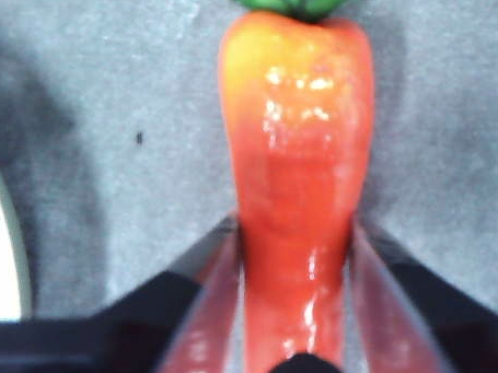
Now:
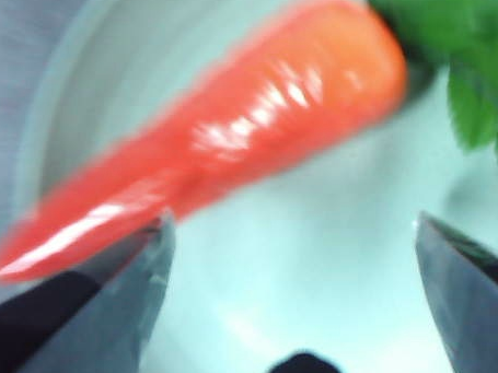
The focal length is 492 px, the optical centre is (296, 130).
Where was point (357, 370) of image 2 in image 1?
out of view
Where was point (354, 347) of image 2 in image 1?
out of view
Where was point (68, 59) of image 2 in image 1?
out of view
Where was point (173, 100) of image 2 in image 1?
out of view
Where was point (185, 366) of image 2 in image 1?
out of view
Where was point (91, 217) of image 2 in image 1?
out of view
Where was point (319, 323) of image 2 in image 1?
out of view
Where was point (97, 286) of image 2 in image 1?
on the gripper
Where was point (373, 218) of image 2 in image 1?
out of view
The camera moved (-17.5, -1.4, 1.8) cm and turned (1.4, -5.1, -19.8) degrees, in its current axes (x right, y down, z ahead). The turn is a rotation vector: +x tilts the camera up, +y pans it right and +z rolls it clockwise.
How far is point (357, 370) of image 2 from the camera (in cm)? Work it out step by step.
Same point in image 1: out of view, so can't triangulate
Depth ≈ 15.8 cm
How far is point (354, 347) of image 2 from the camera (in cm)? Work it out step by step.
Same point in image 1: out of view, so can't triangulate
Depth ≈ 15.9 cm
